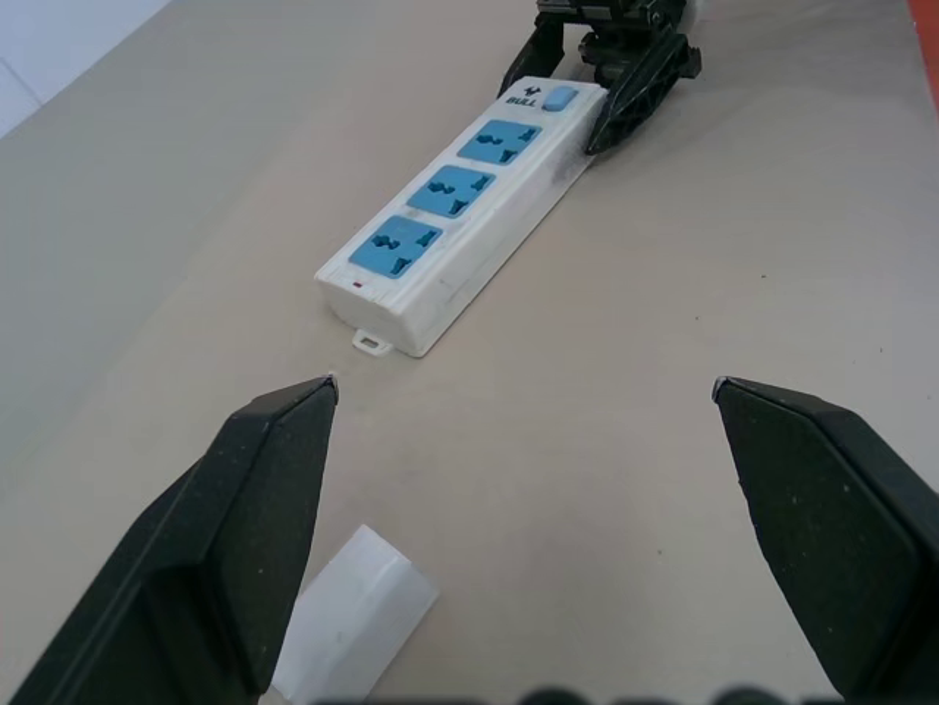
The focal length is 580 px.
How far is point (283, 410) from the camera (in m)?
0.081
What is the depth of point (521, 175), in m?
0.272
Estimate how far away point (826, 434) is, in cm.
7.2
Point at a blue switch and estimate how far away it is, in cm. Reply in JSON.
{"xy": [555, 102], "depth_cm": 29.1}
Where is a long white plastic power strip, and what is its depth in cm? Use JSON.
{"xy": [408, 272], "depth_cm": 25.2}
